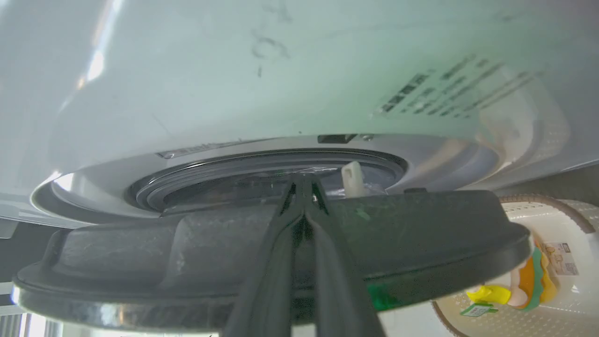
- How far does the spot at pixel (514,292) lie from the point of view of this shot (centimetres)? Tell me briefly.
- Close to 35.9cm.
- How far does the spot at pixel (518,289) lie from the point of view of this shot (centimetres)? Tell me briefly.
- Close to 36.0cm.
- How far does the spot at pixel (513,324) lie from the point of view of this shot (centimetres)? Tell me briefly.
- Close to 36.6cm.
